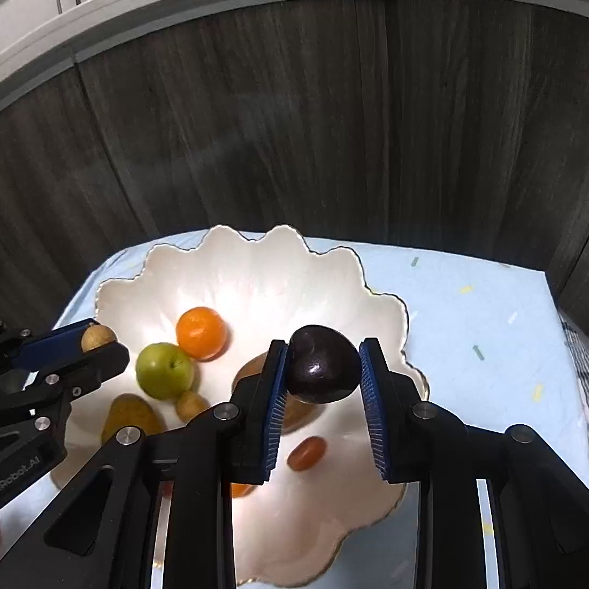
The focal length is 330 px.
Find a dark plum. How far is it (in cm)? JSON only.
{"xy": [322, 371], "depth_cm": 10.2}
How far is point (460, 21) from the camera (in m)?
0.281
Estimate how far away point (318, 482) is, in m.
0.183
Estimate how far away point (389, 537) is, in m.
0.156
